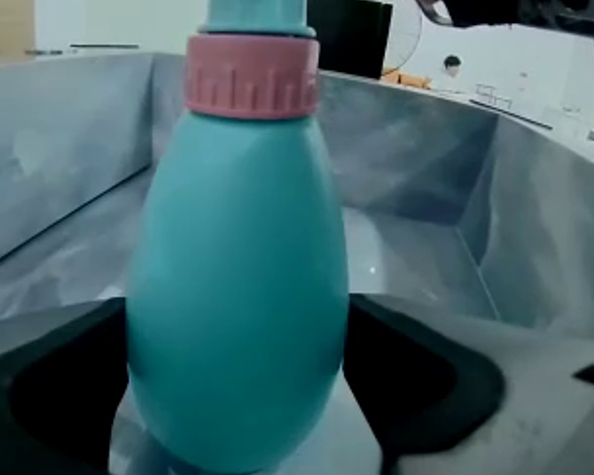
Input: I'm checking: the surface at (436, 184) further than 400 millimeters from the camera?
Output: No.
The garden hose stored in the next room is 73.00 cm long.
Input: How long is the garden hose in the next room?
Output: 73.00 cm
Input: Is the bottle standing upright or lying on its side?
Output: The bottle is upright between the gripper's fingers.
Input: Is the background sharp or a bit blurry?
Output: A bit blurry
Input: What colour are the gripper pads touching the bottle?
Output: The gripper pads are black.
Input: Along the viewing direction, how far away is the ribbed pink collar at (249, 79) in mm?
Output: 46 millimeters or so.
